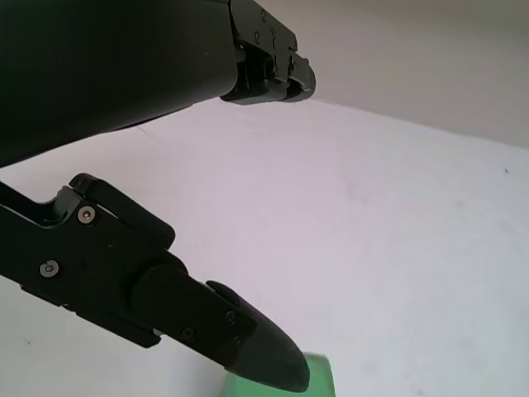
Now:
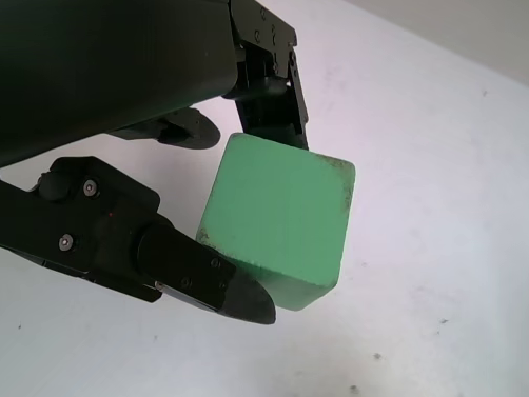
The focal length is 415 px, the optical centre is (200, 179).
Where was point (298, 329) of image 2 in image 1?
out of view
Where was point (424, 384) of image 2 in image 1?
out of view
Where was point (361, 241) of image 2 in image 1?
[406, 361]
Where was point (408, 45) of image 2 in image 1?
[412, 136]
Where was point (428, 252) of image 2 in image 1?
[479, 360]
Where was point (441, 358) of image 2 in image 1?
out of view
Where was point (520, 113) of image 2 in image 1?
out of view
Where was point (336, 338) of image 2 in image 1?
out of view
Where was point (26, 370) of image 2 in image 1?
out of view
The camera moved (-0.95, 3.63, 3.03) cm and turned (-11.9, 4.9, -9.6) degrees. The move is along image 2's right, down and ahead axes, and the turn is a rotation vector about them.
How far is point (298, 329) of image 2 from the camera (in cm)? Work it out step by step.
Same point in image 1: out of view, so can't triangulate
Depth ≈ 19.3 cm
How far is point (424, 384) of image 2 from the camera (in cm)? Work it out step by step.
Same point in image 1: out of view, so can't triangulate
Depth ≈ 19.2 cm
